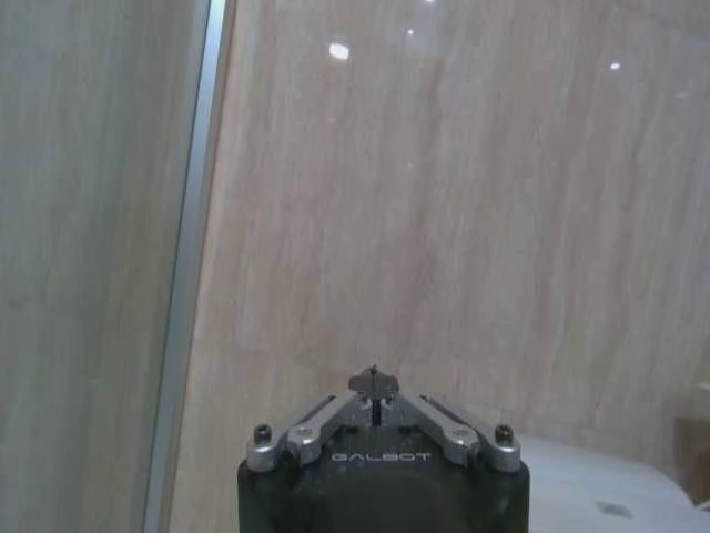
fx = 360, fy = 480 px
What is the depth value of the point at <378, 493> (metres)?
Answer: 0.121
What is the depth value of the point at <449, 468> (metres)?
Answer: 0.133
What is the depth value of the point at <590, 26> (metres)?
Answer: 0.638
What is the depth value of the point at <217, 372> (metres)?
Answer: 0.597
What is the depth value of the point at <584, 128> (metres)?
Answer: 0.648
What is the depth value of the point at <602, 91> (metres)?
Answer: 0.648
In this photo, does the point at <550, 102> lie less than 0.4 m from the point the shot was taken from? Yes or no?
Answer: No.
